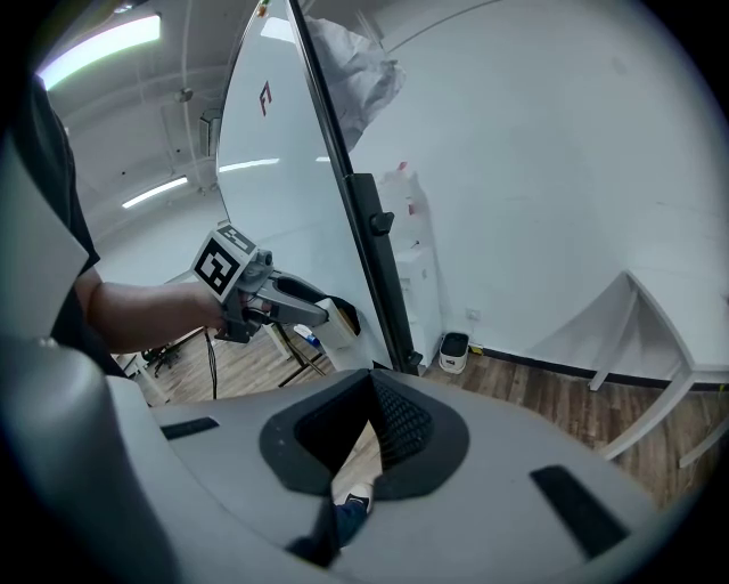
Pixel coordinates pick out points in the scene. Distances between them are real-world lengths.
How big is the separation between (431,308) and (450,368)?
47.6cm

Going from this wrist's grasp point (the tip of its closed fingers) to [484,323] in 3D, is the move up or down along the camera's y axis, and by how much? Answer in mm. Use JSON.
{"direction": "down", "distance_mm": 191}

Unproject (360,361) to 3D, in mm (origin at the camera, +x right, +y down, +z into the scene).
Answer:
(-15, 138, 309)

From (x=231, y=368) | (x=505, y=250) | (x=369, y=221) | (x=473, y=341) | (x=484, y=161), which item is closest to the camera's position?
(x=369, y=221)

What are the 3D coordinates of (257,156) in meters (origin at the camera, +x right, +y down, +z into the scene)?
(-0.255, -0.303, 0.299)

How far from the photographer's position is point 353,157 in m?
1.061

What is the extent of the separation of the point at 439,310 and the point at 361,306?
1108 millimetres

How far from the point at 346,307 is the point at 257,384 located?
191.1 centimetres

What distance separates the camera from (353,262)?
241 millimetres

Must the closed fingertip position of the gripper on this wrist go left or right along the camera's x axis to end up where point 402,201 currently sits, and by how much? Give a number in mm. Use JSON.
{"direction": "right", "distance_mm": 204}

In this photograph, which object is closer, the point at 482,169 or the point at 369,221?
the point at 369,221

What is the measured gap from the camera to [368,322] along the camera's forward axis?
286 mm

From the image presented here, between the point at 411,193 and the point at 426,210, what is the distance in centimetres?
13.7

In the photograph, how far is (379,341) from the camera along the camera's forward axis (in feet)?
0.949

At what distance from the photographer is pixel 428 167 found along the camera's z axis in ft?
2.713

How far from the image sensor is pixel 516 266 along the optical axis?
0.761m

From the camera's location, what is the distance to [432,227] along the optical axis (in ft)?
3.274

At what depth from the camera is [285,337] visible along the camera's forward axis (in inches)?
51.55

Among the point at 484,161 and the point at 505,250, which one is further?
the point at 505,250

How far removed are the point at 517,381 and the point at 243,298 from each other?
57.62 inches

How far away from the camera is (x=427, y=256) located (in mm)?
1050

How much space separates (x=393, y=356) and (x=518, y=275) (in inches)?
37.53

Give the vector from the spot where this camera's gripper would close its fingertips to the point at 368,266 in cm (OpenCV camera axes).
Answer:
(0.7, -7.9, 9.8)

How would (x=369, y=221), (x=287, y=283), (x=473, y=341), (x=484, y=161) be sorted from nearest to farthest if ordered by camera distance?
(x=369, y=221)
(x=287, y=283)
(x=484, y=161)
(x=473, y=341)

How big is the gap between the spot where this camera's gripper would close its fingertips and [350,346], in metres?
0.188

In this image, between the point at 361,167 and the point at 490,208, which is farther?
the point at 361,167

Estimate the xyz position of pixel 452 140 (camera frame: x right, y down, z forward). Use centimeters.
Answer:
(43.7, -76.2, 67.5)
